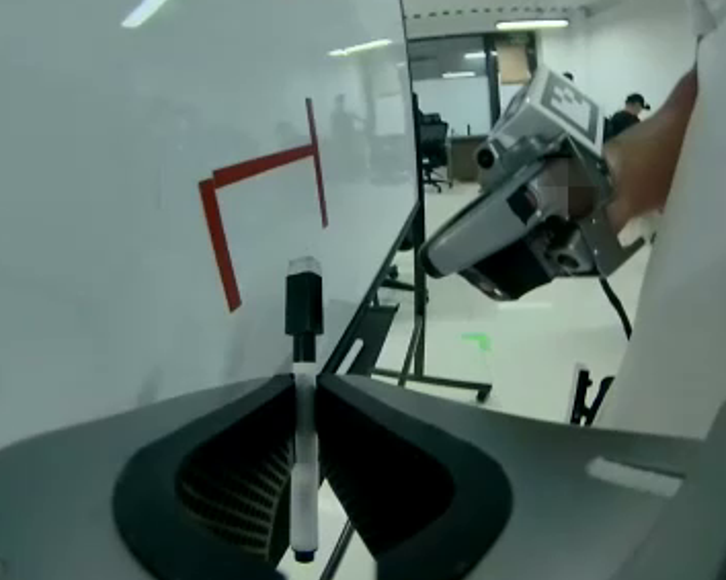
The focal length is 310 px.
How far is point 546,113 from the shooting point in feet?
0.595

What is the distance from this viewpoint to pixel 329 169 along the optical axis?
0.936 feet

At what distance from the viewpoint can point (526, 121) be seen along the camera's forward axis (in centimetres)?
20.0

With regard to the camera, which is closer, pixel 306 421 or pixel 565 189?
pixel 306 421

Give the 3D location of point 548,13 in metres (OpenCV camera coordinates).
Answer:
(2.731, -3.514, 2.911)

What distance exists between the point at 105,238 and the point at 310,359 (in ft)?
0.310

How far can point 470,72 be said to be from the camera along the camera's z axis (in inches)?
149.69

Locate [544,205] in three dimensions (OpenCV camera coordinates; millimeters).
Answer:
(124, -52, 193)

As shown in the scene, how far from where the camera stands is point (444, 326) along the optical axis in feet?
5.652

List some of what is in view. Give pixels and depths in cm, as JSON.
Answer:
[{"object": "whiteboard marker", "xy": [304, 427], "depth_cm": 11.7}]

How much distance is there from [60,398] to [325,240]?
242 mm

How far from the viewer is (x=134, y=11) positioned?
0.244ft

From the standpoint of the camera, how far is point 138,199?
0.343 ft

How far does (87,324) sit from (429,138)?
166.02 inches

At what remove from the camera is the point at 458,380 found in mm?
1304

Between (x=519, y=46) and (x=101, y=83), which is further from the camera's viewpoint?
(x=519, y=46)

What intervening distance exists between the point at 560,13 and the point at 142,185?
5347mm

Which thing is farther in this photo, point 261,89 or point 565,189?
point 565,189
